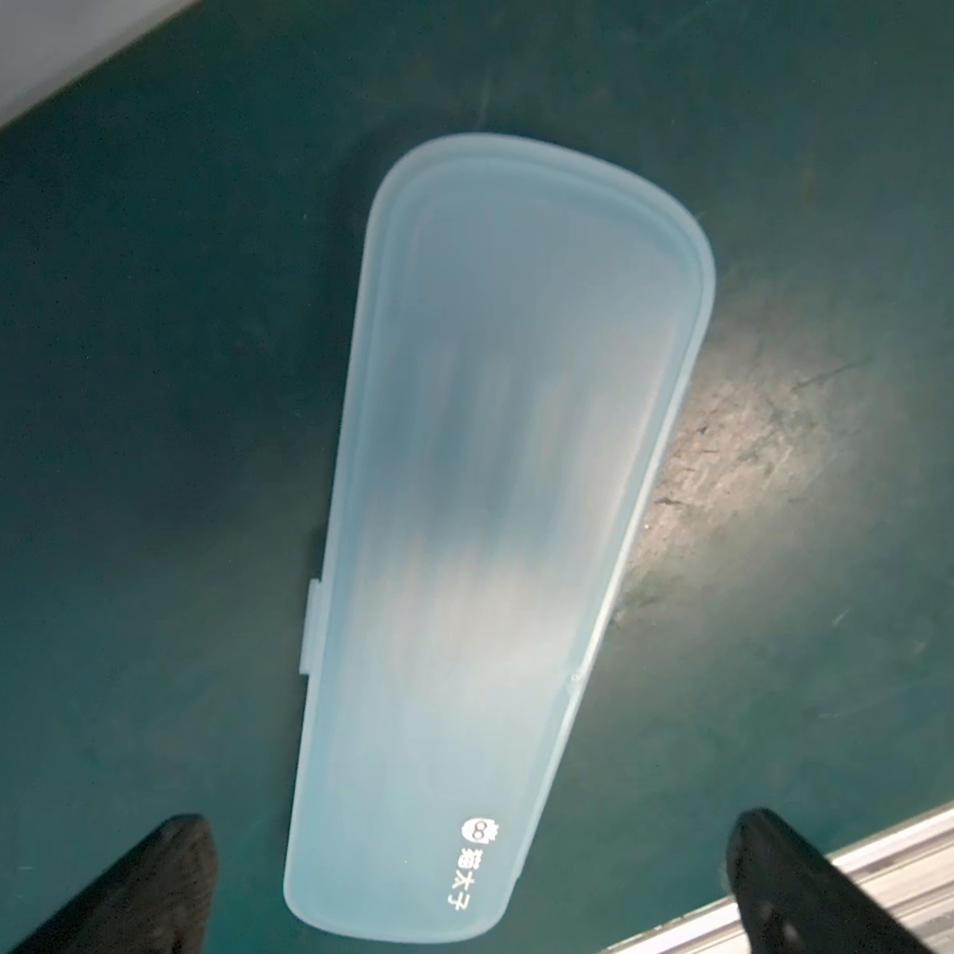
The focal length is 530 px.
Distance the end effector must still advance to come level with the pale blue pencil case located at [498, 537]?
0.055 m
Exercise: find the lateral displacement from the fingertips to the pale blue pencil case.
right by 0.005 m
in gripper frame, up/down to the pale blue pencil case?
up by 0.017 m
